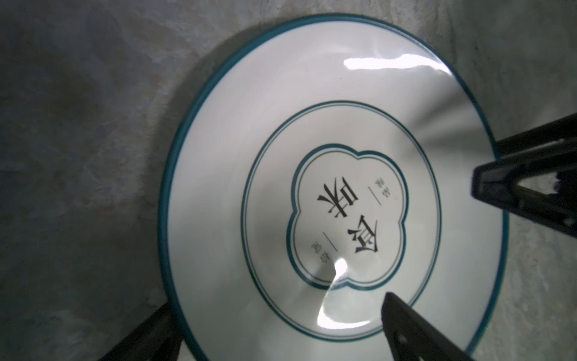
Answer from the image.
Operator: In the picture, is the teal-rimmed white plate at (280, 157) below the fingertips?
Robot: No.
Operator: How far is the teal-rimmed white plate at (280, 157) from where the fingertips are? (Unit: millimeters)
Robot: The teal-rimmed white plate at (280, 157) is 68mm away.
